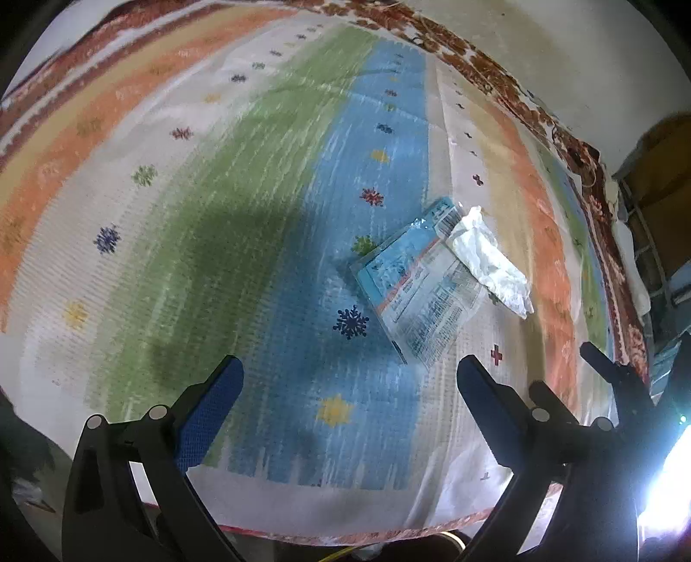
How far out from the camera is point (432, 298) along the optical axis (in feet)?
0.668

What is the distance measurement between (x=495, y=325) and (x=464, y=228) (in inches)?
3.81

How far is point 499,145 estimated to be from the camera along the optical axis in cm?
40.1

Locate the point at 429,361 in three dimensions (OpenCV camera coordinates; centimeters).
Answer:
(5.5, 5.2, 17.3)

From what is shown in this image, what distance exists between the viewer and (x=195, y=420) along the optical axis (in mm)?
68

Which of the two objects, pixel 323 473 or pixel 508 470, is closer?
pixel 323 473

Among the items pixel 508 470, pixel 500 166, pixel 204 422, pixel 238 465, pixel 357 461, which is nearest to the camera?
pixel 204 422

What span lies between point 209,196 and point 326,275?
0.349ft

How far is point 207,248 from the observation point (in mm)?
157

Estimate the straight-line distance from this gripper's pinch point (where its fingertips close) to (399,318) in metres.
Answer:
0.047

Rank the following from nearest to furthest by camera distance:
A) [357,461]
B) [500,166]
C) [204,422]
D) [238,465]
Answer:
[204,422] < [238,465] < [357,461] < [500,166]

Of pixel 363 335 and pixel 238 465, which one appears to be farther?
pixel 363 335

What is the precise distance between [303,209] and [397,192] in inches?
3.86

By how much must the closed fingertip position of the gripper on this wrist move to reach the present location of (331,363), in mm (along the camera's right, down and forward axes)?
(-11, 14, 31)

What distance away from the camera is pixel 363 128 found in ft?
0.855

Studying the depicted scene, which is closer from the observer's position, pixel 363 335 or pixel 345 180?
pixel 363 335

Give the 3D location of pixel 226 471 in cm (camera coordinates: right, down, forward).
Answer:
(-7.2, 10.8, 11.4)

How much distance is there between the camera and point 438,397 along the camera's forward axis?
0.176 metres

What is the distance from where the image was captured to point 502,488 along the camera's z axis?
0.167 meters

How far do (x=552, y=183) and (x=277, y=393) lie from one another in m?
0.720

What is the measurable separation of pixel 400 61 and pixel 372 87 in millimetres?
207

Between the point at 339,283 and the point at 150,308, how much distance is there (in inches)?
5.05

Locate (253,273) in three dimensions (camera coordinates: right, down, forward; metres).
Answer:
(-0.063, -0.008, 0.164)

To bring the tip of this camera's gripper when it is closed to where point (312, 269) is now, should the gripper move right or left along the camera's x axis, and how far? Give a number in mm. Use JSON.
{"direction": "left", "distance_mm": 26}

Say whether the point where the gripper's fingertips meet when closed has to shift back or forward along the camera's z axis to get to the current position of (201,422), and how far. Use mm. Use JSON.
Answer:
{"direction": "back", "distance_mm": 58}

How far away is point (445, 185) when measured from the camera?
27.3 centimetres

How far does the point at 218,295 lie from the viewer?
15.1cm
